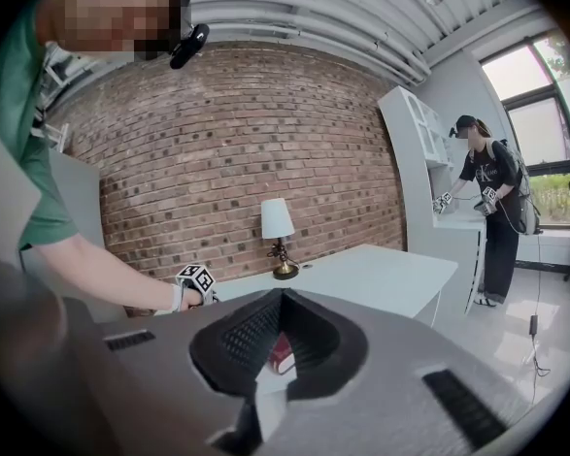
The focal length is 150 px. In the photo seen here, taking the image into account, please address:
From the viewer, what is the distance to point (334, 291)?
0.51 metres

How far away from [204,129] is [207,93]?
0.28 m

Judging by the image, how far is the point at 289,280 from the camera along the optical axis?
0.66 m

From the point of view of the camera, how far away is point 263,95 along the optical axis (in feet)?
2.35

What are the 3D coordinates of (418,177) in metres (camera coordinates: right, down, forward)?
(1.015, -0.367, 0.838)

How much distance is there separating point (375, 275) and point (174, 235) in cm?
97.3

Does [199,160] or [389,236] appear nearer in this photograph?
[199,160]

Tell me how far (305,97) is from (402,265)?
1178 millimetres

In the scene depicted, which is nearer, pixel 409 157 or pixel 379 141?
pixel 409 157

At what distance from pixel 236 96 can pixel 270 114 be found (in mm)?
255

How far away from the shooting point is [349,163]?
2.995 ft

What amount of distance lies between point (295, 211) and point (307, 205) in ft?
0.28

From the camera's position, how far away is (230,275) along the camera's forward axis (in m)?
0.75

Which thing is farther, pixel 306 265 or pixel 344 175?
pixel 344 175

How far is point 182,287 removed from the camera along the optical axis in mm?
326

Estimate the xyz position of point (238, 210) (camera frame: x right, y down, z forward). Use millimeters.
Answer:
(-247, -94, 746)

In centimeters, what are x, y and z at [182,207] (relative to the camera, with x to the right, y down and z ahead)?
(-53.8, -10.1, 66.2)

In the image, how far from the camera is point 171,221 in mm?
651

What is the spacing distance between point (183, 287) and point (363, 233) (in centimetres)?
106.5

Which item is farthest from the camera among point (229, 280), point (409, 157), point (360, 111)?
point (360, 111)

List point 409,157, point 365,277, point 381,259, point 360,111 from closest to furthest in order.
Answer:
point 365,277 → point 381,259 → point 409,157 → point 360,111

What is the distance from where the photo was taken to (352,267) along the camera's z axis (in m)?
0.66

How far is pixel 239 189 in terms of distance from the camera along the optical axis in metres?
0.74
